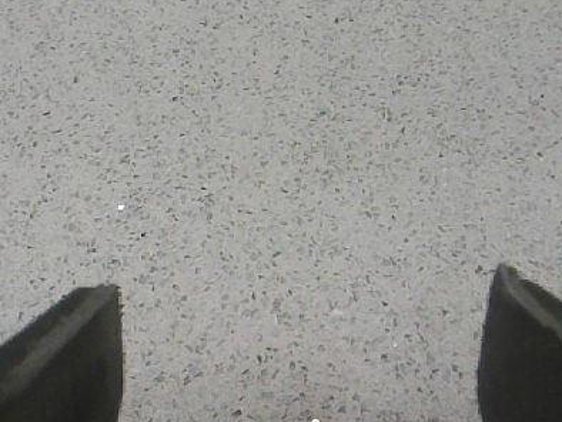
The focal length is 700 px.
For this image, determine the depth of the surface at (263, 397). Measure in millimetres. That's 247 millimetres.
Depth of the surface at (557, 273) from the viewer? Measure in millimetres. It's about 264 millimetres away.
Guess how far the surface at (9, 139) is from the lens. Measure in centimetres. Its depth is about 30.9 centimetres.
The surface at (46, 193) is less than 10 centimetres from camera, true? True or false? False.
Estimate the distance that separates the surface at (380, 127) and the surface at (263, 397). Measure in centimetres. My estimate is 12.5 centimetres.
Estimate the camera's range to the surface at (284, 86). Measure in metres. It's 0.317 metres away.
